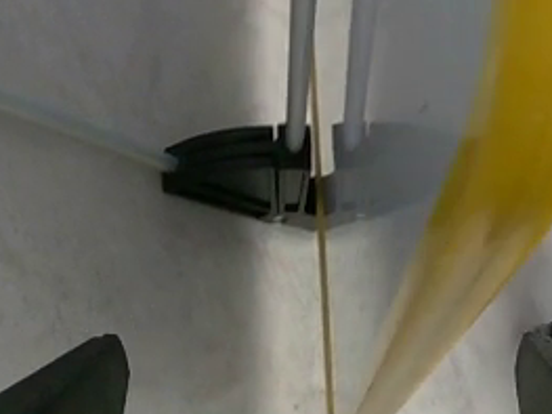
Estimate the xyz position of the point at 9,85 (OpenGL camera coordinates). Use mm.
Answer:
(-63, 29, -202)

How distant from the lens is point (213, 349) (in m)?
0.229

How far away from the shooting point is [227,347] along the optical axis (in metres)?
0.234

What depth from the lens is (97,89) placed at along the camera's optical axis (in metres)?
0.224

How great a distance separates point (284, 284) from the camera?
26.2 centimetres

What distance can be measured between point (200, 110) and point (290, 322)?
2.80 inches

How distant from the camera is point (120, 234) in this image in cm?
21.6

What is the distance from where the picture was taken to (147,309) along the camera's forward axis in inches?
8.50

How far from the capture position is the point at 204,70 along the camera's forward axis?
0.859 feet

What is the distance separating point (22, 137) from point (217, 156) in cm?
5.0

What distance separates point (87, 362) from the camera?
0.130 meters

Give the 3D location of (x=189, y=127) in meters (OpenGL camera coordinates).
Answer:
(-0.025, 0.023, -0.249)

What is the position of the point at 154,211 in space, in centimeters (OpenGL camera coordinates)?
(-3.3, -0.1, -22.7)

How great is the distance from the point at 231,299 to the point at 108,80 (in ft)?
0.230

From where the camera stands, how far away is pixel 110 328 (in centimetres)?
20.4

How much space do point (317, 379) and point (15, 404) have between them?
16.1 cm
